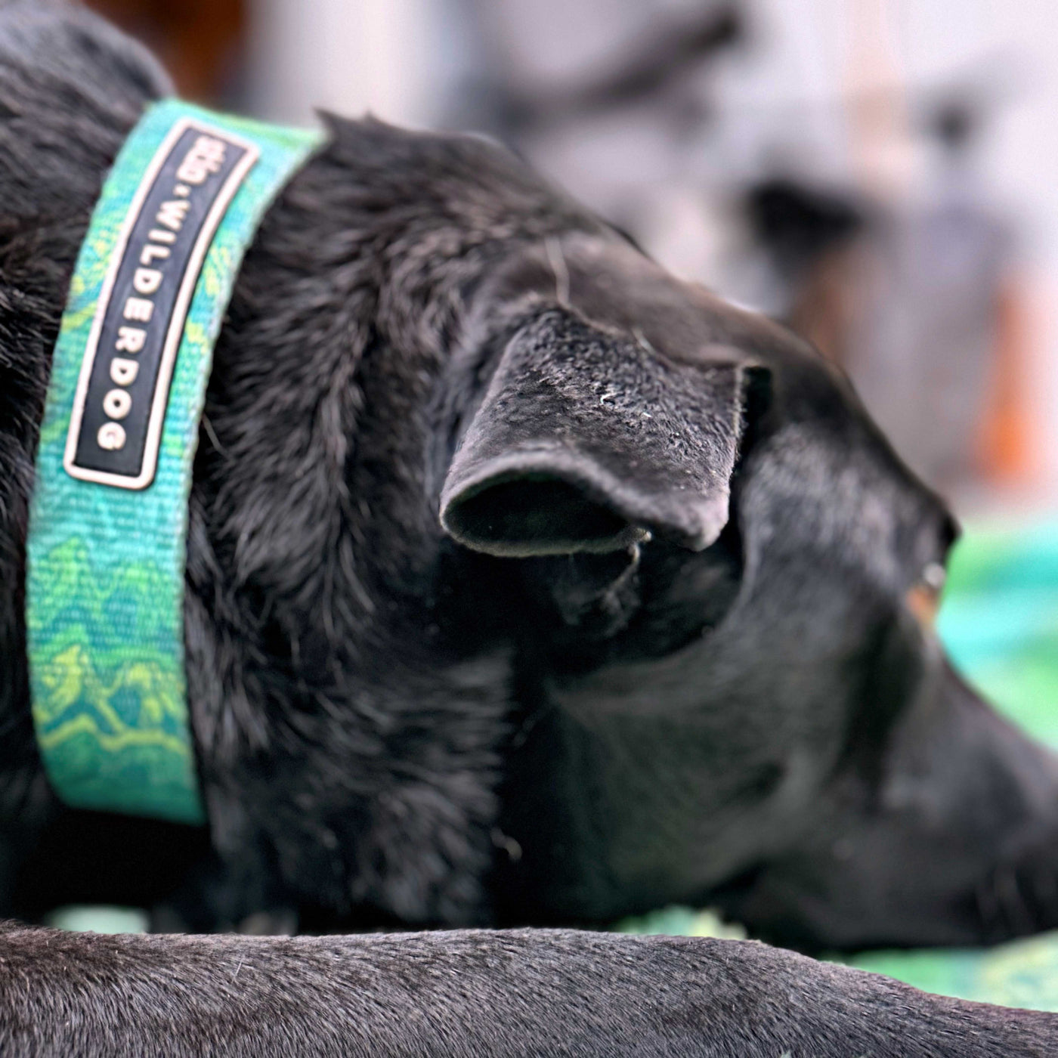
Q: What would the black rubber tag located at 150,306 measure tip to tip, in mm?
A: about 59 mm
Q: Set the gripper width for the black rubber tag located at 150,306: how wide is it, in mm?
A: about 13 mm
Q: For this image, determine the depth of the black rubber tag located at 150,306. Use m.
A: about 0.298 m
